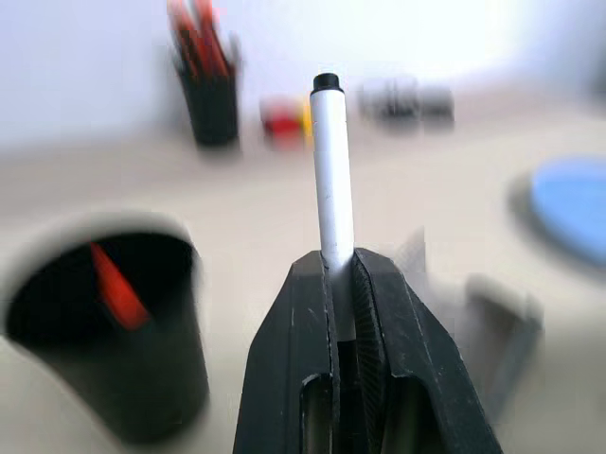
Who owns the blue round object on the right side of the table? The photo does not indicate who owns the blue round object.
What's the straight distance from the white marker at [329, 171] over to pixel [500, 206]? 399mm
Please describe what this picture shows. The picture shows a dark gripper holding a white marker with a black end above a light-coloured surface, with a black cup containing a red object, a dark holder of red items, and a blue round object blurred around it.
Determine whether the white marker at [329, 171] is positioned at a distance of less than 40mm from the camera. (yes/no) No
